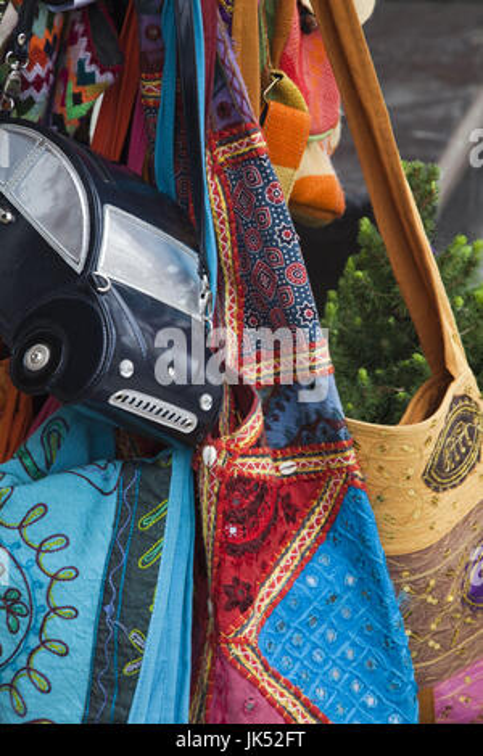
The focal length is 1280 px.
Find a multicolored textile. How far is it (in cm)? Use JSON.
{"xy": [295, 586], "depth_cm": 118.9}
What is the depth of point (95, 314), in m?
1.06
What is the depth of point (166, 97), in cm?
119.1
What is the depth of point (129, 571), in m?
1.12
